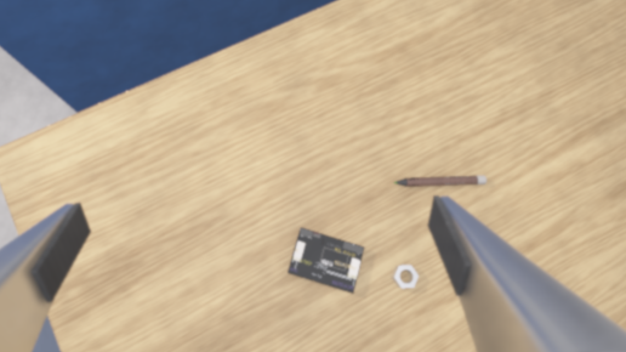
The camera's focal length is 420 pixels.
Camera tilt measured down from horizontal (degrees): 76 deg
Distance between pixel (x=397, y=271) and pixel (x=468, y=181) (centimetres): 11.3 centimetres
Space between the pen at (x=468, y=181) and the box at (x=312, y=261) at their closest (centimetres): 6.8 centimetres
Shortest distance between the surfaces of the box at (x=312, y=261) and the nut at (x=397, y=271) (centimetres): 3.2 centimetres
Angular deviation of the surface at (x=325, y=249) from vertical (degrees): 90 deg
